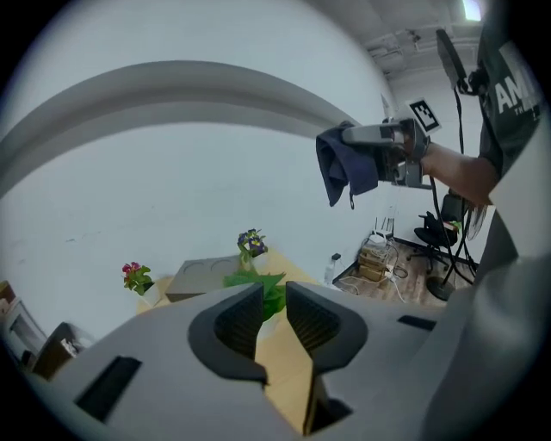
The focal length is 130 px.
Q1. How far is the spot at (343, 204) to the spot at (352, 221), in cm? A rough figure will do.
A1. I get 28 cm.

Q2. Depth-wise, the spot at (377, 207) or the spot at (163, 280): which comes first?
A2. The spot at (163, 280), by the look of it.

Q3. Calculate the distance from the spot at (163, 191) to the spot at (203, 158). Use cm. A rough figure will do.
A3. Somewhere around 20 cm.

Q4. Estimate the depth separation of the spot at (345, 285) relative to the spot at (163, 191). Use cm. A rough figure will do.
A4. My estimate is 84 cm.

